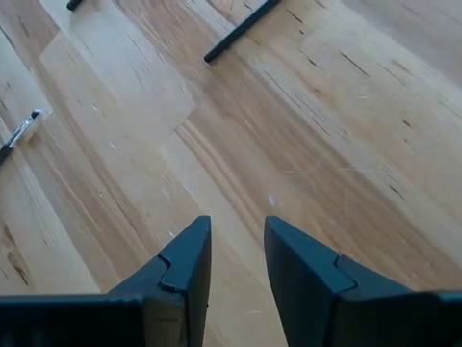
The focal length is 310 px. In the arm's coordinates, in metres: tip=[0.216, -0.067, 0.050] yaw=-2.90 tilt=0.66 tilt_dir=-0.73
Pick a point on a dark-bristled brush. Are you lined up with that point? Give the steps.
Dark-bristled brush: pixel (19, 133)
Spot straight below the gripper: (279, 227)
Offset right in the picture ≈ -0.200 m
Offset up in the picture ≈ 0.073 m
Picture right, in the arm's axes = (cos(yaw), sin(yaw)) = (cos(-2.90), sin(-2.90)) = (-0.971, -0.239)
Picture up, in the arm's axes = (-sin(yaw), cos(yaw)) = (0.239, -0.971)
Move = offset right × picture right + offset up × picture up = -0.200 × (-0.971, -0.239) + 0.073 × (0.239, -0.971) = (0.212, -0.023) m
Goal = tip + move = (0.216, -0.067) + (0.212, -0.023) = (0.428, -0.090) m
Distance to move = √(0.212² + (-0.023)²) = 0.213 m
Lined up (within 0.02 m)? 0.213 ≥ 0.02, so no
